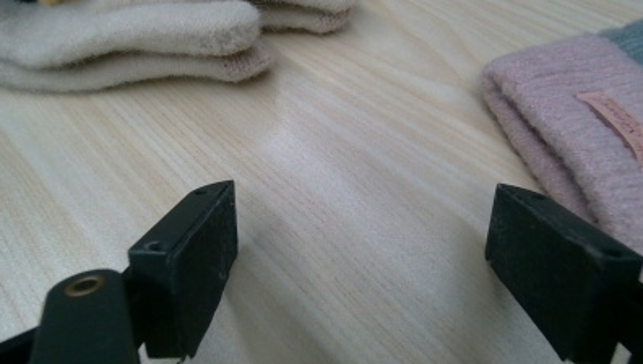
(1) Looking at this photo, what's the depth of pixel (354, 164)? [mm]
Solution: ~120 millimeters
(2) Looking at this photo, what's the depth of pixel (595, 200)? [mm]
Solution: ~95 millimeters
(3) Looking at this photo, what's the depth of pixel (2, 210)? [mm]
Solution: ~114 millimeters
(4) Looking at this photo, what's the depth of pixel (202, 67)? [mm]
Solution: ~129 millimeters
(5) Looking at this photo, what's the depth of pixel (278, 327)? [mm]
Solution: ~96 millimeters
(6) Looking at this photo, what's the depth of pixel (593, 184)? [mm]
Solution: ~95 millimeters
(7) How far from the camera would you say pixel (372, 329) is? [mm]
Solution: ~95 millimeters
